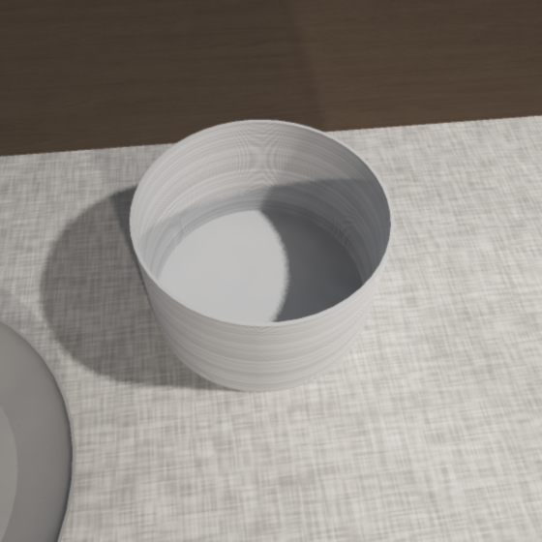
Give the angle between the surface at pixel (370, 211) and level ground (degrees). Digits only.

90

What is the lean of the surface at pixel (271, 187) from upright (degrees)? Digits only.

1

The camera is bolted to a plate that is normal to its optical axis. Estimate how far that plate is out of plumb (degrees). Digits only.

56

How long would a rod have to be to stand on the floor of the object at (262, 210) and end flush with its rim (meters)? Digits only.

0.076

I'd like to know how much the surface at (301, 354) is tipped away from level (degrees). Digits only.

89

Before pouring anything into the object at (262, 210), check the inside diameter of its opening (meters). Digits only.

0.128

